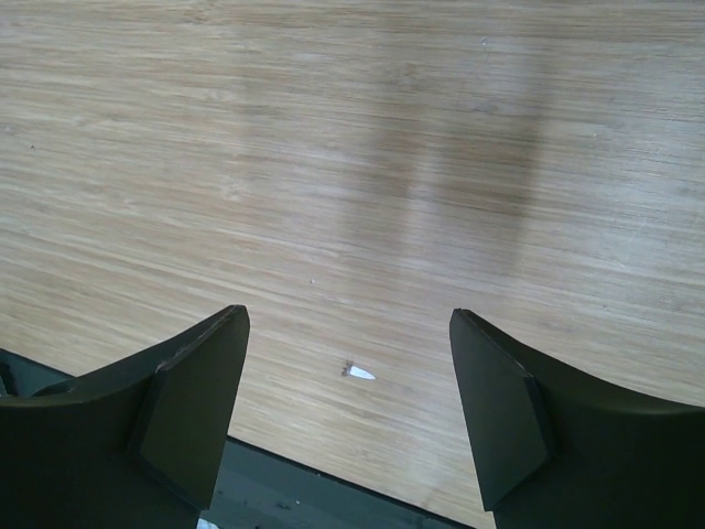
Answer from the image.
In this image, the depth of pixel (669, 436) is roughly 4.8cm.
In this image, the depth of pixel (58, 260) is roughly 31.2cm.
In this image, the depth of pixel (282, 35) is roughly 19.1cm.
In this image, the depth of pixel (94, 268) is roughly 30.1cm.
In this image, the depth of pixel (210, 61) is roughly 20.9cm.
